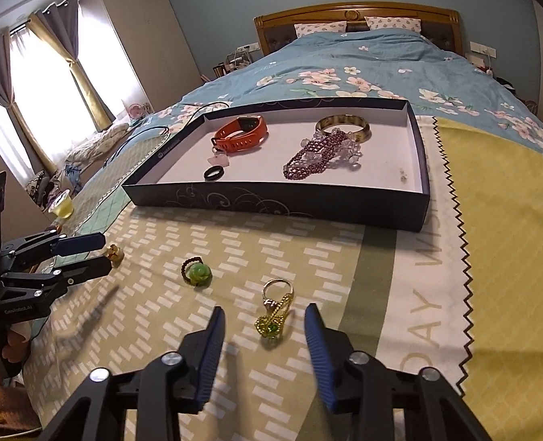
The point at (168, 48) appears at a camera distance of 207.6 centimetres.
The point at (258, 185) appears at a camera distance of 17.2 centimetres.
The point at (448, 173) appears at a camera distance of 17.9 centimetres.
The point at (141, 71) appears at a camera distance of 190.1 centimetres.
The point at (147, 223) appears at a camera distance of 23.4 centimetres.
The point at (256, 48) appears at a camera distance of 207.7 centimetres.
